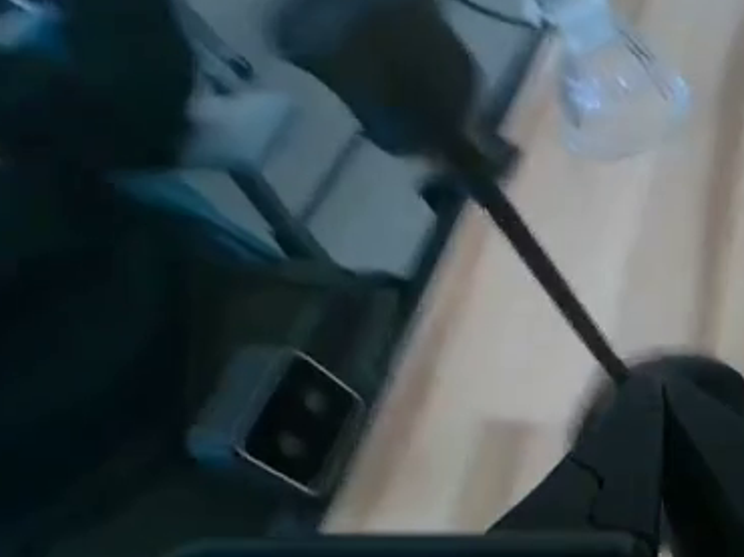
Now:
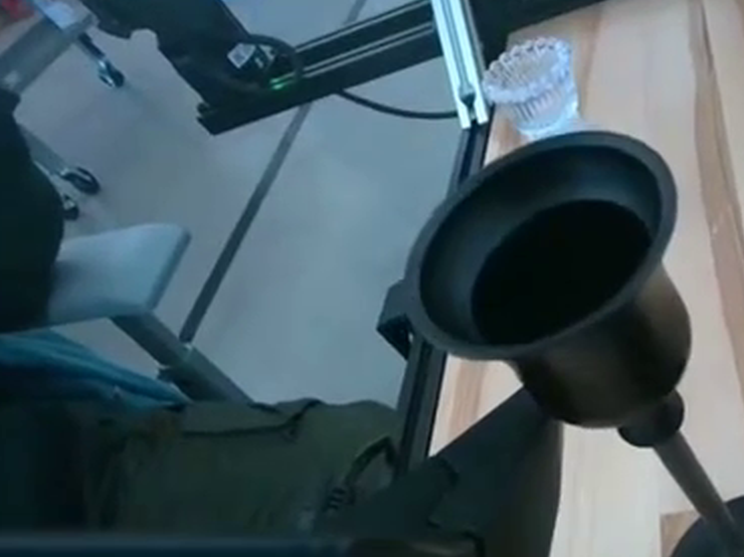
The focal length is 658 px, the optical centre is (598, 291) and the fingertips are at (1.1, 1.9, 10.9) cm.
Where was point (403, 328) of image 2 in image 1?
[438, 192]
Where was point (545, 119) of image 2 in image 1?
[567, 0]
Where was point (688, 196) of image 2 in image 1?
[704, 98]
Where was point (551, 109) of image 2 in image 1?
out of view
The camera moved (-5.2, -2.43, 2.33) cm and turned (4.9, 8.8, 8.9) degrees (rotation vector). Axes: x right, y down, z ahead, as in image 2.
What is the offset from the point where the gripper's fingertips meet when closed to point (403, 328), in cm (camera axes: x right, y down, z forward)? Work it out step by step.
Match in image 1: (438, 192)
Lens distortion: small
With the camera's turn undone = (438, 192) rotated by (-4.9, -8.8, -8.9) degrees = (318, 280)
Parallax in x = 318 - 403 = -85 px
Pixels from centre = 318 - 598 = -280 px
Depth = (focal length * move right - pixels from centre * move ahead) / parallax = (658 * (-5.2) - (-280) * 2.33) / (-85) = (-3421.6 - (-652.4)) / (-85) = -2769.2 / (-85) = 32.6 cm
Right of the camera = (x - centre x) * depth / focal length = (403 - 598) * 32.6 / 658 = -9.7 cm
Down from the camera = (y - centre y) * depth / focal length = (328 - 291) * 32.6 / 658 = 1.8 cm
From the fingertips = (right, down, depth) - fingertips = (-9.7, 1.8, 32.6) - (1.1, 1.9, 10.9) = (-10.8, -0.1, 21.7) cm
Is that point where the fingertips would close? no
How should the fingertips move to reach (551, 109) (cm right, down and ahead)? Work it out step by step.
Match in image 1: out of view, so can't triangulate
Estimated depth ~ 27.0 cm
Right of the camera = (x - centre x) * depth / focal length = (551 - 598) * 27.0 / 658 = -1.9 cm
Down from the camera = (y - centre y) * depth / focal length = (109 - 291) * 27.0 / 658 = -7.5 cm
From the fingertips = (right, down, depth) - fingertips = (-1.9, -7.5, 27.0) - (1.1, 1.9, 10.9) = (-3.0, -9.4, 16.1) cm
Is that point where the fingertips would close? no
